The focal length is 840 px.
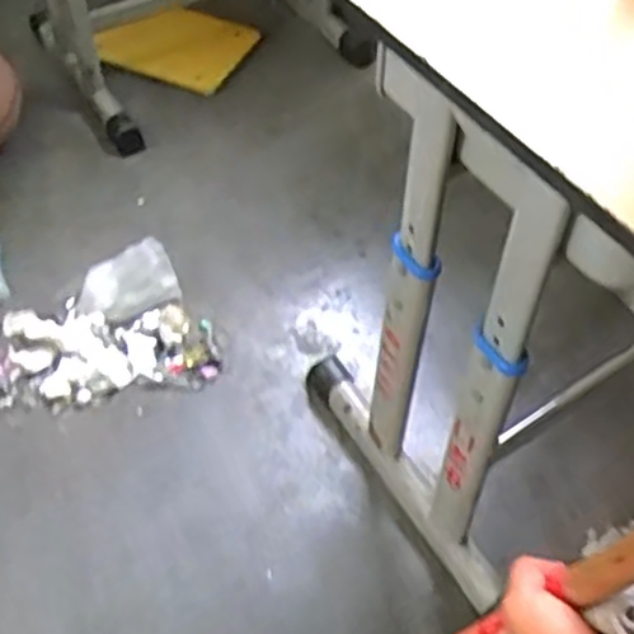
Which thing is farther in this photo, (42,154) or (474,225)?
(42,154)

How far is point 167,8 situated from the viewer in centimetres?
162.1

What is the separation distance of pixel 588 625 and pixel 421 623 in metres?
0.695

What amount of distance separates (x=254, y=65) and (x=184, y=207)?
0.352m

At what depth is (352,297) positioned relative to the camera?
136.7cm

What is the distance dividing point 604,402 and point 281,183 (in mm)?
748

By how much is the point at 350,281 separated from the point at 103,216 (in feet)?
1.527

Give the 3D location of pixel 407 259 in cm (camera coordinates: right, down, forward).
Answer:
(9.3, -6.0, 85.2)

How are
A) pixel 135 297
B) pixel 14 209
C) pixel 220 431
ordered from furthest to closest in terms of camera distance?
pixel 14 209
pixel 135 297
pixel 220 431

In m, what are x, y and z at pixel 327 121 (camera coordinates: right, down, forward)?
(0.021, -0.394, 1.652)

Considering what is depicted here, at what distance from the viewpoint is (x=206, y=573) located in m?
1.139

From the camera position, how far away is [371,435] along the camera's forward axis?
3.802ft

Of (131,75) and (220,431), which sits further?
(131,75)

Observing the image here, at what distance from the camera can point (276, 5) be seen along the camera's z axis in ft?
6.323

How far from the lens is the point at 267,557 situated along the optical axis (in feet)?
3.754

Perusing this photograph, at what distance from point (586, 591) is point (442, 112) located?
44.5cm

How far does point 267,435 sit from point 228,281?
1.214ft

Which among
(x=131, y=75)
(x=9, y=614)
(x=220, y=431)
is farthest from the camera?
(x=131, y=75)

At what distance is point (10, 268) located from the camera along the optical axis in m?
1.463

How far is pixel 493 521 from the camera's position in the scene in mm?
1134

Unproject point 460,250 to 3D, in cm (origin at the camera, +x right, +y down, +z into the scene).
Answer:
(22.4, -10.4, 128.4)

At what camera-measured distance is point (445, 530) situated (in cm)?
106.9

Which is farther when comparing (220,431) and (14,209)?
(14,209)
